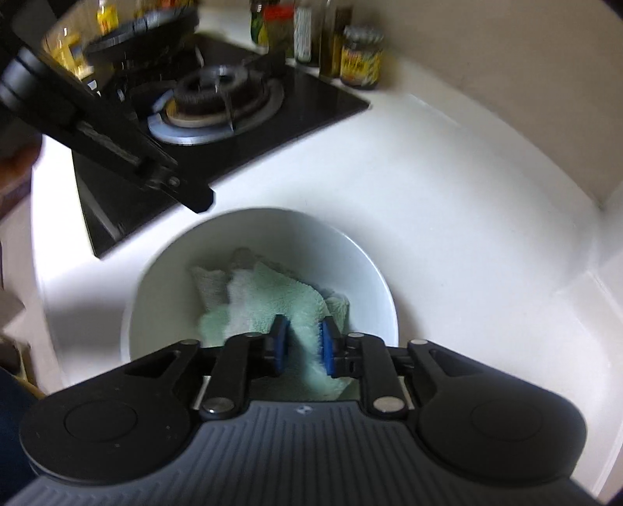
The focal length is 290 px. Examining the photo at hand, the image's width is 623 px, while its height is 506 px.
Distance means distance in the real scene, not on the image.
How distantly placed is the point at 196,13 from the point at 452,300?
2.440 ft

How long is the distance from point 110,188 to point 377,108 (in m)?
0.390

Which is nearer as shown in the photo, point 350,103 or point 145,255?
point 145,255

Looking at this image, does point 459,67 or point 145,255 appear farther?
point 459,67

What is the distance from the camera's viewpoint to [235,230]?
20.4cm

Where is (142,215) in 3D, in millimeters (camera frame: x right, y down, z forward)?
(-174, -39, 277)

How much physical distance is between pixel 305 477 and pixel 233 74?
44.9 cm

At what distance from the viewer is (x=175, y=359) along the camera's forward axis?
0.243 feet

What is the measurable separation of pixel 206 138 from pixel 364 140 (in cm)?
20.4

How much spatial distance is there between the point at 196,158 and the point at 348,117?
0.704 feet

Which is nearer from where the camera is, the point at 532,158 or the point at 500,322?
the point at 500,322

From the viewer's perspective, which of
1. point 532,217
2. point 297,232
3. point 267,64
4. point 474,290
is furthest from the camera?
point 267,64

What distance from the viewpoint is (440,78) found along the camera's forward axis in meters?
0.366

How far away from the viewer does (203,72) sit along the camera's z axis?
37.0cm

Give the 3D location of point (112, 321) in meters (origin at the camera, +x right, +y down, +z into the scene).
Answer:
(-0.177, 0.065, 0.221)

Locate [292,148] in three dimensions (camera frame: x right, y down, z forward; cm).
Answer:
(-1.5, -12.4, 33.7)

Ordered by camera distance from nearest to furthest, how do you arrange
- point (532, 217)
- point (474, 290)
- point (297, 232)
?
point (297, 232)
point (474, 290)
point (532, 217)

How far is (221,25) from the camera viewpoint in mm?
646

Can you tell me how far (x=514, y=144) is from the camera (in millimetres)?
319

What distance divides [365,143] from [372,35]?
0.200 m

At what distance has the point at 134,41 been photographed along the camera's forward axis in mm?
391

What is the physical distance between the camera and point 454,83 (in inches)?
13.87

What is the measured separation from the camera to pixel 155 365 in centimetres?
7.2
